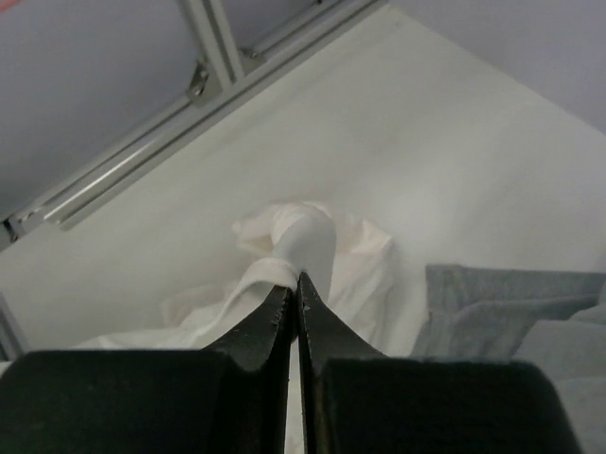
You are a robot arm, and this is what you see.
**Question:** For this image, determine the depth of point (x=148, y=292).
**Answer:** The depth is 0.442 m.

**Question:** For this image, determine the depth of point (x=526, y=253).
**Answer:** The depth is 0.421 m.

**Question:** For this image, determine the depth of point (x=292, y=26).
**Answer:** The depth is 0.548 m.

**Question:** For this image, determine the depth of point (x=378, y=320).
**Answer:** The depth is 0.405 m.

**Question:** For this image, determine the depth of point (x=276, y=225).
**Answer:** The depth is 0.391 m.

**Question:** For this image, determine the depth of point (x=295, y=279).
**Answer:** The depth is 0.138 m.

